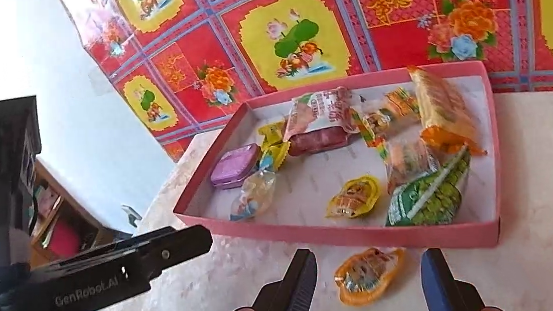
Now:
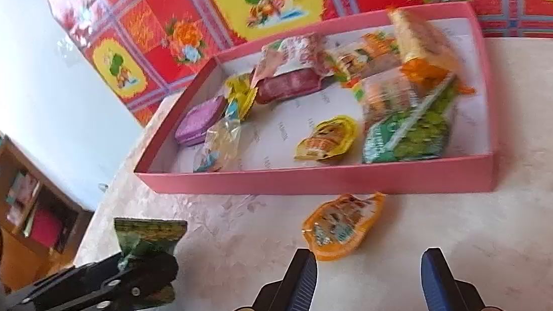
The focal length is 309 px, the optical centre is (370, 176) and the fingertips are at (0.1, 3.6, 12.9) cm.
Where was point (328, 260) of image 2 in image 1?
[356, 304]
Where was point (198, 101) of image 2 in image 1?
[231, 146]
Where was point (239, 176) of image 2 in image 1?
[276, 227]
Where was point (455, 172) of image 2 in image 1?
[465, 234]
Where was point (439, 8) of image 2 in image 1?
[456, 67]
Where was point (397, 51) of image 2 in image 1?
[417, 112]
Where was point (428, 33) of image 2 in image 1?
[445, 96]
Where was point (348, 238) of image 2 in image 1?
[374, 287]
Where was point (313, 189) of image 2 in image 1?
[343, 243]
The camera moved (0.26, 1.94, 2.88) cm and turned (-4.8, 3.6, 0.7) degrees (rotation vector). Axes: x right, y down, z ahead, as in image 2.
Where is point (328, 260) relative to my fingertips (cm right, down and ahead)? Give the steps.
In image 1: (356, 304)
Lens distortion: too large to triangulate
Estimated depth ≈ 14.1 cm
Right of the camera = (x − centre x) × depth ÷ focal length = (328 − 370) × 14.1 ÷ 309 = -1.9 cm
Down from the camera = (y − centre y) × depth ÷ focal length = (260 − 176) × 14.1 ÷ 309 = 3.8 cm
From the fingertips = (right, down, depth) − fingertips = (-1.9, 3.8, 14.1) − (0.1, 3.6, 12.9) = (-2.0, 0.2, 1.2) cm
Between the fingers? maybe
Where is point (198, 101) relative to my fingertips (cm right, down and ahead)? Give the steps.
In image 1: (231, 146)
Lens distortion: too large to triangulate
Estimated depth ≈ 28.4 cm
Right of the camera ≈ -18.3 cm
Down from the camera ≈ -8.0 cm
From the fingertips = (right, down, depth) − fingertips = (-18.3, -8.0, 28.4) − (0.1, 3.6, 12.9) = (-18.4, -11.6, 15.5) cm
Between the fingers? no
